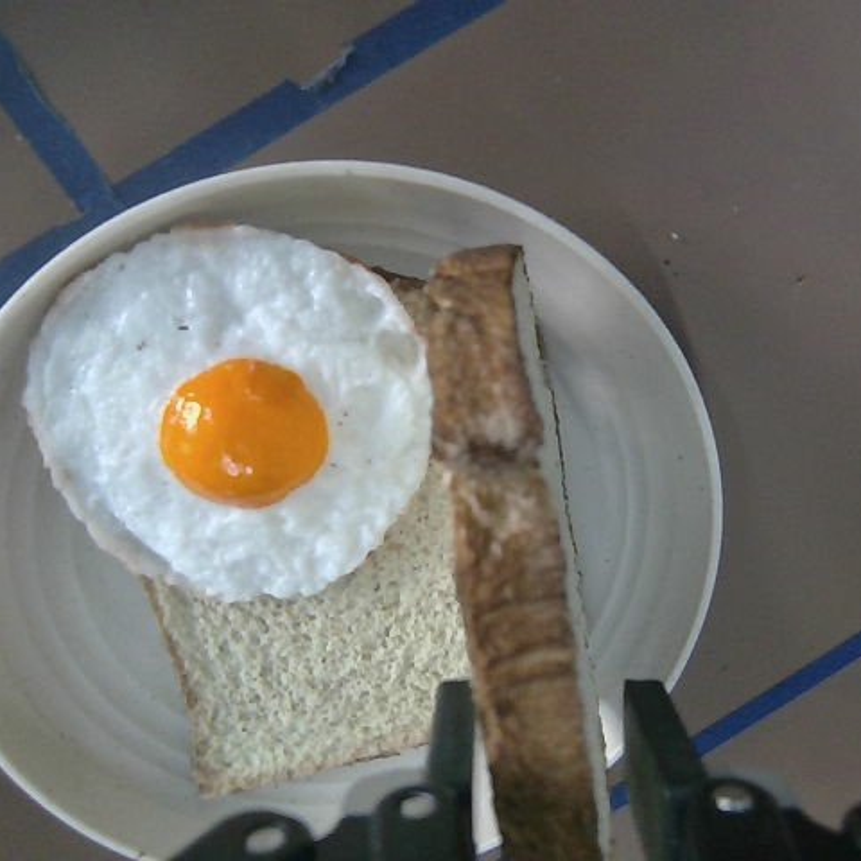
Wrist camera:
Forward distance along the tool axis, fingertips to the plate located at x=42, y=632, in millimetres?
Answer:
52 mm
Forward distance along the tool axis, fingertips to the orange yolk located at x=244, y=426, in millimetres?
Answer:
27 mm
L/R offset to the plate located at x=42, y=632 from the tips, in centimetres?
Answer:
12.6 cm to the left
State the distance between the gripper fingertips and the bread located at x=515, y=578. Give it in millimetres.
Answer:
56 mm
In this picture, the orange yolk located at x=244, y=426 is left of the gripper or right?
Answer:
left
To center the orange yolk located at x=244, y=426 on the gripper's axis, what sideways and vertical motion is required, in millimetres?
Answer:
65 mm to the left, 56 mm up
